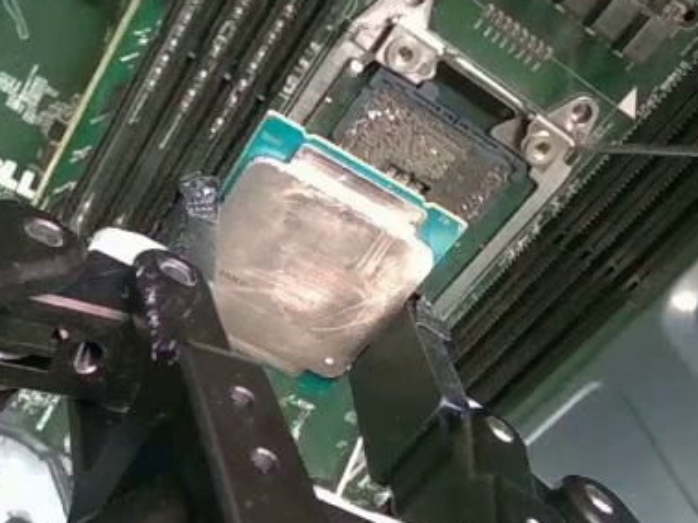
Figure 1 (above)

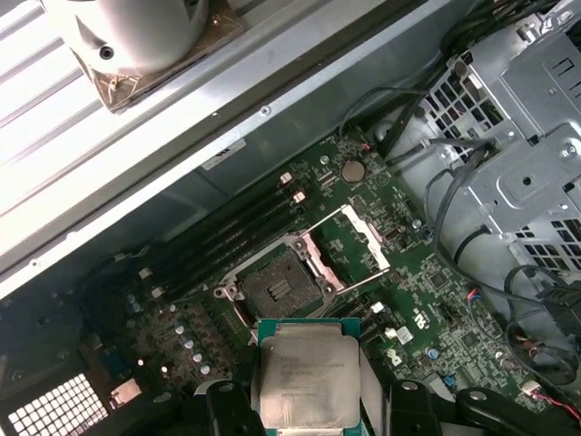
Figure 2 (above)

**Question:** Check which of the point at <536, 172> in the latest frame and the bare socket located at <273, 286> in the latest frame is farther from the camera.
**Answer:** The more distant is the bare socket located at <273, 286> in the latest frame.

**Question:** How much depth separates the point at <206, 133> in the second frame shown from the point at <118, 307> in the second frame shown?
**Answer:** Close to 0.144 metres.

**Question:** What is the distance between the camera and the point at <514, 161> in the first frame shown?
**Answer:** Roughly 0.207 metres.

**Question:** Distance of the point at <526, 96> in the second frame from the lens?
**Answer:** It's about 0.247 metres away.

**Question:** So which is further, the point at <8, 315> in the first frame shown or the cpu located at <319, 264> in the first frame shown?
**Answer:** The cpu located at <319, 264> in the first frame shown, it's more distant.

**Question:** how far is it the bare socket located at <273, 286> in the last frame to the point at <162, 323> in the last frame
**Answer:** About 0.105 metres apart.

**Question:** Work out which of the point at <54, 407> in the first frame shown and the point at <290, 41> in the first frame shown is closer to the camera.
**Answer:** The point at <290, 41> in the first frame shown is closest.

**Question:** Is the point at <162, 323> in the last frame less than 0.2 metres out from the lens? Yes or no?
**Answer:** no

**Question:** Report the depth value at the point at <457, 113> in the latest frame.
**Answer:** Approximately 0.299 metres.

